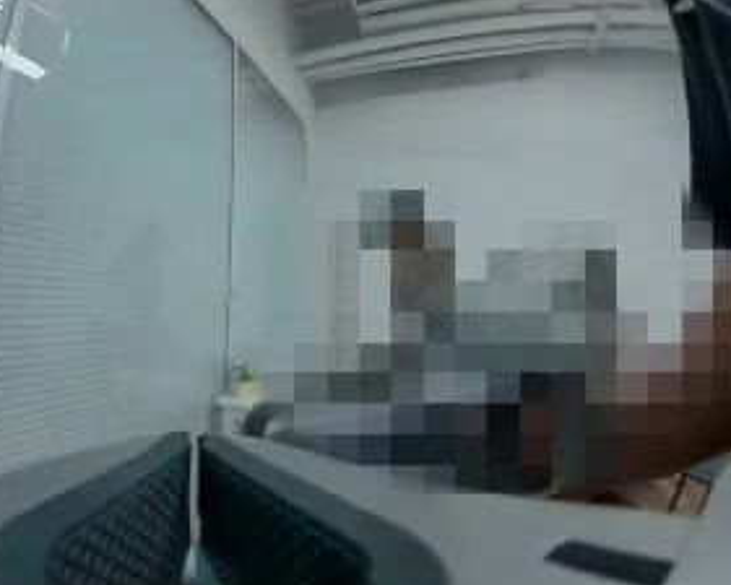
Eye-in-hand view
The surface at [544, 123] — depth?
The depth of the surface at [544, 123] is 8.8 ft.
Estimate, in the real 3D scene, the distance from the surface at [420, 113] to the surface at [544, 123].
The actual distance between the surface at [420, 113] and the surface at [544, 123] is close to 2.8 ft.
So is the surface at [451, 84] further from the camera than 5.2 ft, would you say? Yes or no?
yes
